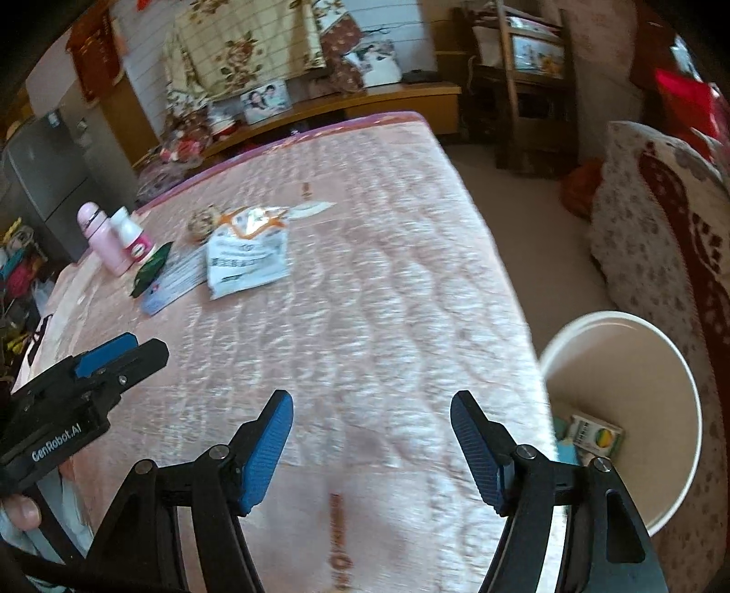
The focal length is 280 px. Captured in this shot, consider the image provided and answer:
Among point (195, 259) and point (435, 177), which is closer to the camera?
point (195, 259)

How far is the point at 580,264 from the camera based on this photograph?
27.75 inches

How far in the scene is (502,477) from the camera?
2.40 inches

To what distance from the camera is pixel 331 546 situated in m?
0.119

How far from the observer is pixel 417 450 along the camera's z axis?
0.143m

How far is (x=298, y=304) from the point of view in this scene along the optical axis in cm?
22.5

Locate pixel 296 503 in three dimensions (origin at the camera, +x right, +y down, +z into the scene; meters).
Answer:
(-0.041, 0.105, 0.137)

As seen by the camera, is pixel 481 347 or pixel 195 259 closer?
pixel 481 347

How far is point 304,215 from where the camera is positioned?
30.5cm

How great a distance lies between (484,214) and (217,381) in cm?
102.0

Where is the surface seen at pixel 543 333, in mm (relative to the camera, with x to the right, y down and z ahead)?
(455, 23, 625)

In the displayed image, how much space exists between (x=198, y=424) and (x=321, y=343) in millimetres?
118

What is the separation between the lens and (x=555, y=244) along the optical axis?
30.42 inches

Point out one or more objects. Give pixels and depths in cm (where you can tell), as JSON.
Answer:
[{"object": "white bin", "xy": [639, 365]}, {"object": "bed", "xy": [365, 319], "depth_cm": 20.2}]

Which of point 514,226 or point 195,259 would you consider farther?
point 514,226

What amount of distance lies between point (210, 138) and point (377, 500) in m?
1.638

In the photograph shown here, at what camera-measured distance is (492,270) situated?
203mm

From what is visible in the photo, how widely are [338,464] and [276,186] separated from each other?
392 millimetres
